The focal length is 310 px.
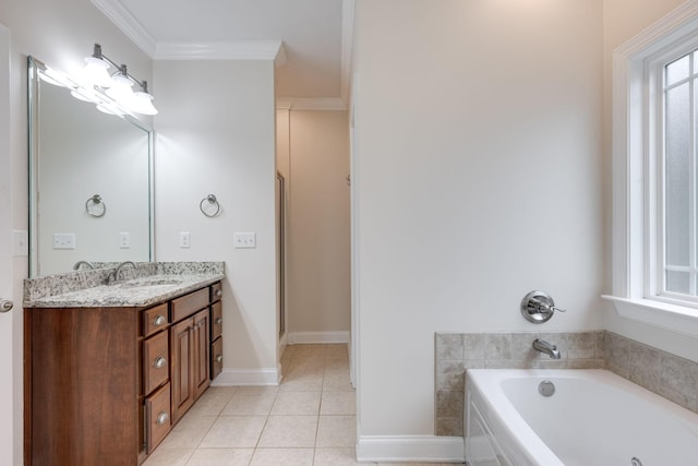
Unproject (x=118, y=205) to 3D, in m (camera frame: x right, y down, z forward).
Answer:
(-1.56, -0.18, 2.11)

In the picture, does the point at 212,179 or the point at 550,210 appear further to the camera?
the point at 212,179

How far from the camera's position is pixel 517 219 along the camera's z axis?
5.23 feet

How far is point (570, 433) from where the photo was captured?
4.74 ft

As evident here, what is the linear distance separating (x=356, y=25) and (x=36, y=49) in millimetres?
1626

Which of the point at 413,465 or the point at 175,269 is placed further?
the point at 175,269

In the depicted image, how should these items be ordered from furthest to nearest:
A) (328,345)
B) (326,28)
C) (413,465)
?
(328,345) → (326,28) → (413,465)

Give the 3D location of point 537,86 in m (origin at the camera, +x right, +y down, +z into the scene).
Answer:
(0.96, -0.75, 1.59)

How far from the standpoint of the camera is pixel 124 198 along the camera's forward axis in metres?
2.17

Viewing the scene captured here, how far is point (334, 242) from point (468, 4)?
7.55 feet

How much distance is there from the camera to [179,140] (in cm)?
244

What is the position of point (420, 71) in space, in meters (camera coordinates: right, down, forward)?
(0.36, -0.82, 1.58)

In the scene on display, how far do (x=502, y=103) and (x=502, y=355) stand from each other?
1.28 metres

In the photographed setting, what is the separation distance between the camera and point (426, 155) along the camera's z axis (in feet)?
5.22

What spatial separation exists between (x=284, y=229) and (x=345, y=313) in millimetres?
1108

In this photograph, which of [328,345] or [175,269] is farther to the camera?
[328,345]

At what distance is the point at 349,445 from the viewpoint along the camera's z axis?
1.72m

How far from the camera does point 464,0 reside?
1.58m

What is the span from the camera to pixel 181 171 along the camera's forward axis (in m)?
2.44

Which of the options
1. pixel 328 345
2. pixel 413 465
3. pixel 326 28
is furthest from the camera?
pixel 328 345

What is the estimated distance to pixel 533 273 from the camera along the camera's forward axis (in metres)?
1.59

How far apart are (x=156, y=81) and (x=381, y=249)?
2.26m

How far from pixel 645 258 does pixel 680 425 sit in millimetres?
672
